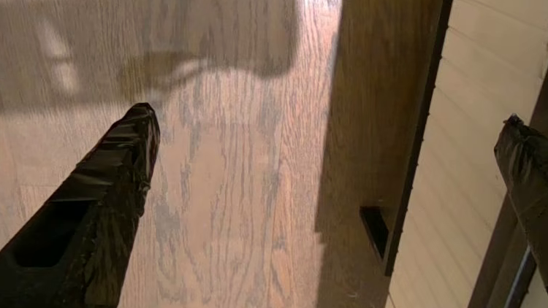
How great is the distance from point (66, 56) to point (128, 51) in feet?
0.179

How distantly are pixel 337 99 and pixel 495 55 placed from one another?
0.215 metres

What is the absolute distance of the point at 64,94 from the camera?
0.436 m

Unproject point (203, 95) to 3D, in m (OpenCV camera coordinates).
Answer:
(-0.067, -0.055, 0.447)

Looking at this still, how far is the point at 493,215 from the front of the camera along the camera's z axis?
9.94 inches

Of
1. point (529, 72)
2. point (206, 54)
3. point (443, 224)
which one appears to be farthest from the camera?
point (206, 54)

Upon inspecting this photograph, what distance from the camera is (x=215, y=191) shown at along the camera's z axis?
49.4cm

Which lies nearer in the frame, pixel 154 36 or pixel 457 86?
pixel 457 86

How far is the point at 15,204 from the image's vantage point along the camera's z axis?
1.577ft

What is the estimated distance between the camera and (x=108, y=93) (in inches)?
17.28

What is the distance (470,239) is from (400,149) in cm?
21.8

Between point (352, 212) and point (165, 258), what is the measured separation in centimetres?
21.4

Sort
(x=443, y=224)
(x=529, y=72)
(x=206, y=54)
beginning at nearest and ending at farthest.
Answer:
(x=529, y=72), (x=443, y=224), (x=206, y=54)

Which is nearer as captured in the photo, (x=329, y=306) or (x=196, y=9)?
(x=196, y=9)

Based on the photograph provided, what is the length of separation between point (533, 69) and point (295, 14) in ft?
0.795

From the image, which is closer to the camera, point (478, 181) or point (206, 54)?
point (478, 181)

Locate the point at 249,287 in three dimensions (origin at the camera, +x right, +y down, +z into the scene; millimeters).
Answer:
(-29, 159, 555)

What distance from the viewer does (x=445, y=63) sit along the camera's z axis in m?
0.316

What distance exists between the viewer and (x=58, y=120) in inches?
17.57

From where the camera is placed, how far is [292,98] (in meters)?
0.455

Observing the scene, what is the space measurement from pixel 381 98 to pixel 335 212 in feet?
0.453

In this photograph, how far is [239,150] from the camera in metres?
0.475

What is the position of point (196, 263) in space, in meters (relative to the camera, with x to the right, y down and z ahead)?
(-0.087, 0.124, 0.532)
